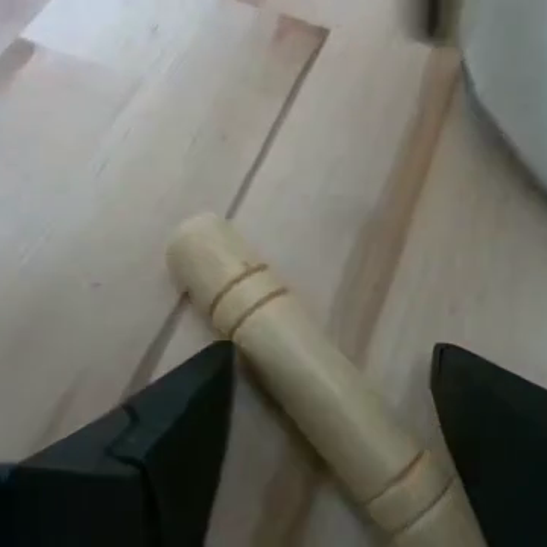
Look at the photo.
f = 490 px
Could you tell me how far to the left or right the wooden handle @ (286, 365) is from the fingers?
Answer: Maybe 1.1 cm to the left.
